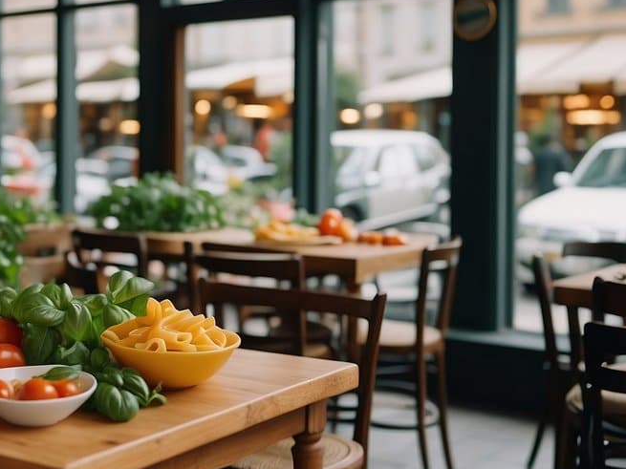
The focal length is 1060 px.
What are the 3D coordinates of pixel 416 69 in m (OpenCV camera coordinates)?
(0.56, -0.90, 5.81)

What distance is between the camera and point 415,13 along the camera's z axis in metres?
5.80

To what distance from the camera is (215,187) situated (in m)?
6.77

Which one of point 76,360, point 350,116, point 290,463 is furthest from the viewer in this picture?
point 350,116

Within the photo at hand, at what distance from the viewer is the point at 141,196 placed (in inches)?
205

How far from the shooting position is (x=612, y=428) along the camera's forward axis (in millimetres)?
3925

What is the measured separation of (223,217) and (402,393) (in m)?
1.27

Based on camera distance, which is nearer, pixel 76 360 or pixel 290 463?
pixel 76 360

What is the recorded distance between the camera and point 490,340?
5419 millimetres

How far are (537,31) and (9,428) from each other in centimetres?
422

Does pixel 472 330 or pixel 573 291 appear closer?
pixel 573 291

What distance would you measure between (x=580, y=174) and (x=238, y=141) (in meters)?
2.22

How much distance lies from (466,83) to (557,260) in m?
1.00

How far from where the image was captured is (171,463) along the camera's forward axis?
1.85 meters

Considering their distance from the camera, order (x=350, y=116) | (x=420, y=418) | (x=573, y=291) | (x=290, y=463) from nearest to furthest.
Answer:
(x=290, y=463) → (x=573, y=291) → (x=420, y=418) → (x=350, y=116)

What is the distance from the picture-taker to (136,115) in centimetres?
714

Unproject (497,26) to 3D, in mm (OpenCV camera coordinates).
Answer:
(909, -1034, 5350)

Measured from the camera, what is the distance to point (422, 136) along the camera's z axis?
230 inches

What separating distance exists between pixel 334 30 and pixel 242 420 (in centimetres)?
453

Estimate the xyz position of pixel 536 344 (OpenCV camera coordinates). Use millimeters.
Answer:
(1082, 533, 5328)

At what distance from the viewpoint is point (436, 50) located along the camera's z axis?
18.8 ft

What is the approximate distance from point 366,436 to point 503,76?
9.77 feet

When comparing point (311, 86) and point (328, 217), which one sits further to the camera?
point (311, 86)
